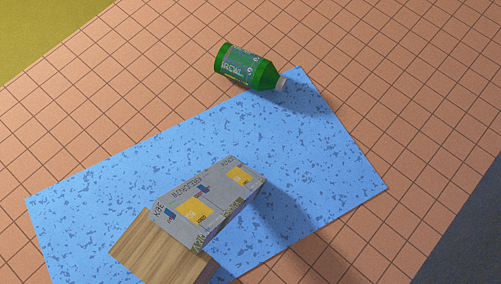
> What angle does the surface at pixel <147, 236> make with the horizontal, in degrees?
0°
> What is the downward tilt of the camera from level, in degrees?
68°
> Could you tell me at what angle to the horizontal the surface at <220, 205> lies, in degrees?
48°
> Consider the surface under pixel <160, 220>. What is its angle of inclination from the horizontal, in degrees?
42°
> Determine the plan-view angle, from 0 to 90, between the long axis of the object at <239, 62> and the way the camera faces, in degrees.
63°
